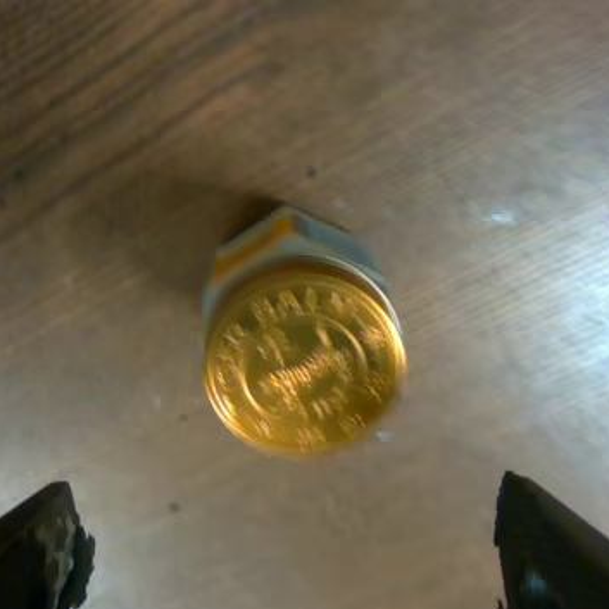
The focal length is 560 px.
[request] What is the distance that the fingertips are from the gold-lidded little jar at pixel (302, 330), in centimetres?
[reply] 3
